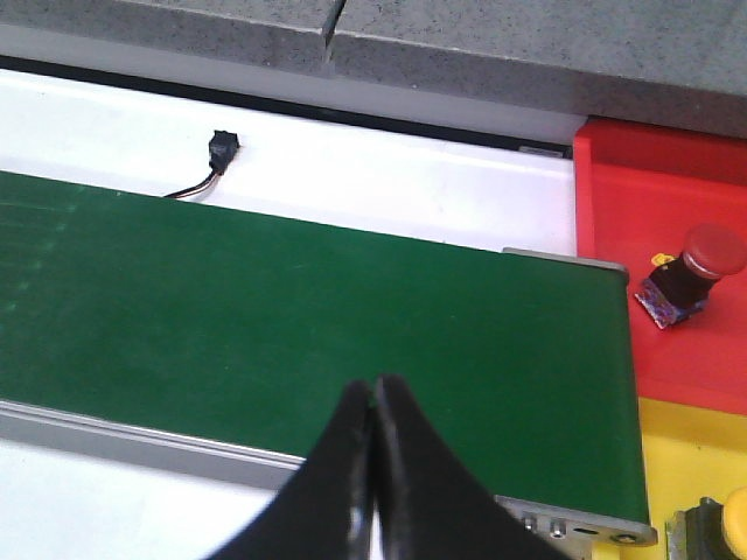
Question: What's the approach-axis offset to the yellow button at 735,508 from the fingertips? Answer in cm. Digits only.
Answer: 11.9

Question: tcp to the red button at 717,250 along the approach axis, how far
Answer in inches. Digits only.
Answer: 9.7

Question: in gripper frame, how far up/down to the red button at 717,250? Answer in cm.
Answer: down 4.7

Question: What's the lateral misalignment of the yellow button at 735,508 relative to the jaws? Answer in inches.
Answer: right 6.7

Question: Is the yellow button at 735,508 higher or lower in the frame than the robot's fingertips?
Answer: lower

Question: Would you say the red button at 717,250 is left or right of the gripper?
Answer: right

